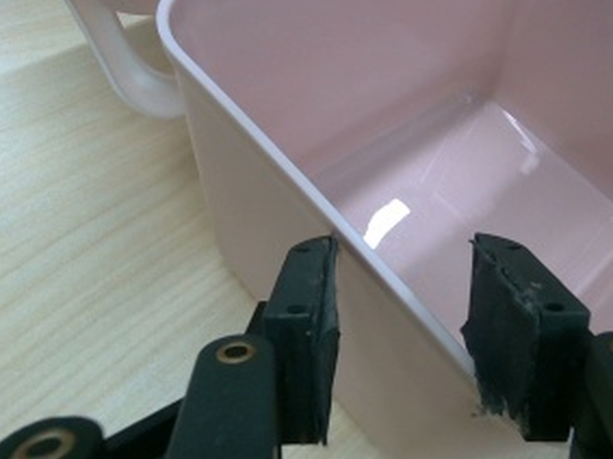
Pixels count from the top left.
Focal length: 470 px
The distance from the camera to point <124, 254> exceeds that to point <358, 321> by 12 centimeters.
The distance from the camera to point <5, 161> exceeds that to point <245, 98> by 6 centimeters.
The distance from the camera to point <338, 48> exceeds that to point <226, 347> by 14 centimeters.
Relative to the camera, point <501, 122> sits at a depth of 30 centimeters.
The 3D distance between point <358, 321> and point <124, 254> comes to 15 centimeters.
